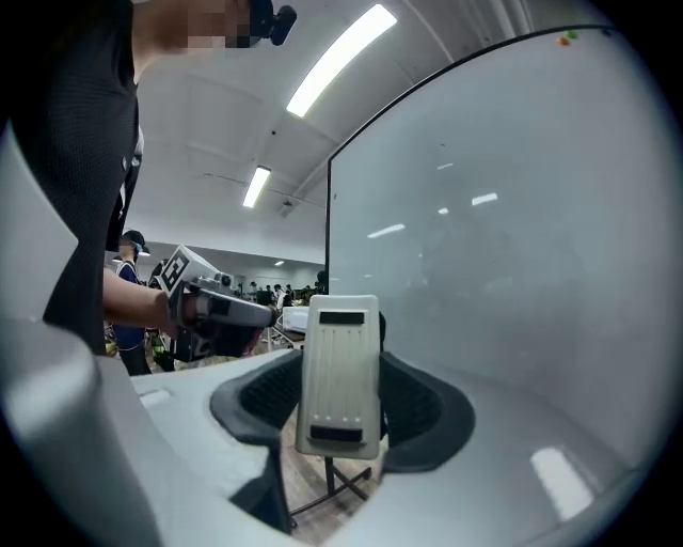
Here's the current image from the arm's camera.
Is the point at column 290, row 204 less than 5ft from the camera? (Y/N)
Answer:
N.
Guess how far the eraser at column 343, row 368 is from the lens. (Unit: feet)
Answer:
Approximately 0.3ft.
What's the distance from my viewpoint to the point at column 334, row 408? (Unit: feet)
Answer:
Approximately 0.3ft.
